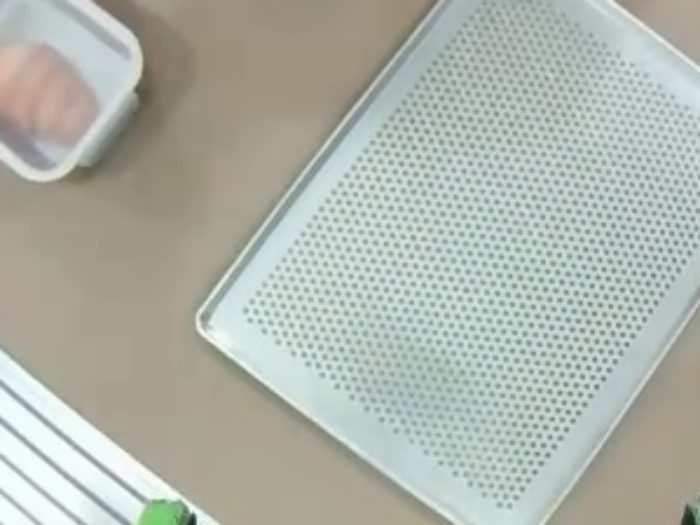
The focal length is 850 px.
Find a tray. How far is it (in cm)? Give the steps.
Location: (504, 233)
Edge pixels: (348, 448), (657, 33)
Apparent size = √((657 − 348)² + (448 − 33)²) = 517 px
Actual size ≈ 41.2 cm
Distance from the camera = focal length × actual size / apparent size = 850 × 41.2 / 517 = 67.7 cm
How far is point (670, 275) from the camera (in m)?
0.651
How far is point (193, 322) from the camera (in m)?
0.636
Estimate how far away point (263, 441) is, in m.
0.632
